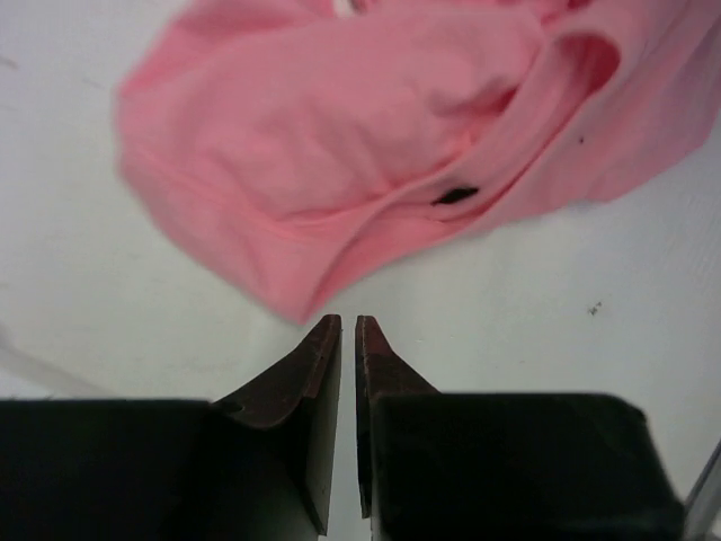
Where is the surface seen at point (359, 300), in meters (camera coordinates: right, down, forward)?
(-0.002, 0.014, 0.270)

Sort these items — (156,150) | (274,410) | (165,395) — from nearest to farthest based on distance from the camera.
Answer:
(274,410) < (156,150) < (165,395)

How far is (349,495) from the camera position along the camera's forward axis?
11.41 inches

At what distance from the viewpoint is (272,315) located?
0.271 meters

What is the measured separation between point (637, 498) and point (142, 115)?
0.845 feet

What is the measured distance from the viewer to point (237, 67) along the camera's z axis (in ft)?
0.712

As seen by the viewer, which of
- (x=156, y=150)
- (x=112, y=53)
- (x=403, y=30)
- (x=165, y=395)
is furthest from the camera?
(x=165, y=395)

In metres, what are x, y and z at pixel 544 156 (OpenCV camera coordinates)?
(0.090, -0.060, 0.217)

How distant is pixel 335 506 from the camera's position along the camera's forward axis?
11.46 inches

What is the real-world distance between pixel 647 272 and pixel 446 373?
0.138 m

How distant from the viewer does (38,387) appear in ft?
0.849

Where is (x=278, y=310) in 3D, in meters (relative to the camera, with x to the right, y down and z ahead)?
(-0.050, 0.020, 0.262)

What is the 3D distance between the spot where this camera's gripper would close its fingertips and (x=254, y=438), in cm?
10.0

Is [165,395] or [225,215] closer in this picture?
[225,215]

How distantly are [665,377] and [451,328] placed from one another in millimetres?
142

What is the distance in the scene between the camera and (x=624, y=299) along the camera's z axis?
270 mm

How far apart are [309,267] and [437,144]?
0.097 m

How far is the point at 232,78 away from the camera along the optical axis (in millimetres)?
218

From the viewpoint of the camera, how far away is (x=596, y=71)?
193 millimetres

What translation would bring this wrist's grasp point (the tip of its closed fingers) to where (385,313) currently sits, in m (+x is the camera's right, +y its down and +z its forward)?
(0.020, 0.006, 0.122)

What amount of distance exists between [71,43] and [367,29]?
0.173 m

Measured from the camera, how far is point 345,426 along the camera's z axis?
0.927 feet

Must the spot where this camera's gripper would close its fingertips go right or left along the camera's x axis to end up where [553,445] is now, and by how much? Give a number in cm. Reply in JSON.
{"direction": "right", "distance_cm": 2.0}

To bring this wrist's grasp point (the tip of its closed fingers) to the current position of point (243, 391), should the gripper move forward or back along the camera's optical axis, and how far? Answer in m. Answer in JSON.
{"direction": "back", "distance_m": 0.064}

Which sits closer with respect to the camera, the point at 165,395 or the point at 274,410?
the point at 274,410

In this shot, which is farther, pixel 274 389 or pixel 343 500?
pixel 343 500

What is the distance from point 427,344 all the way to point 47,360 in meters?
0.240
